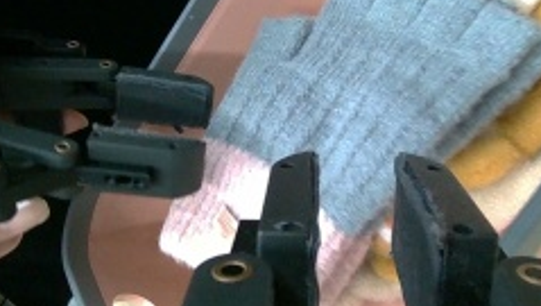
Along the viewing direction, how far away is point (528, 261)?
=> The depth is 0.066 m.
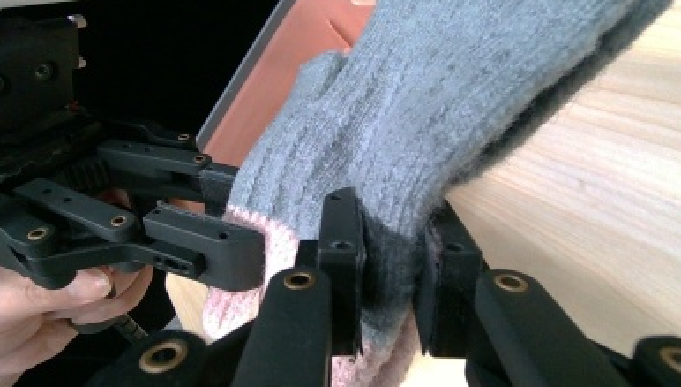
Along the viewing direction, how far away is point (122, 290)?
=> The depth is 0.184 m.
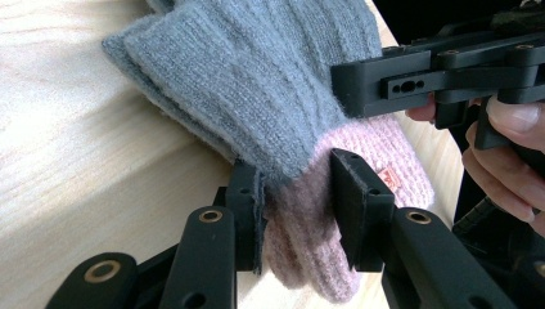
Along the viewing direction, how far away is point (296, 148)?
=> The depth is 0.089 m.
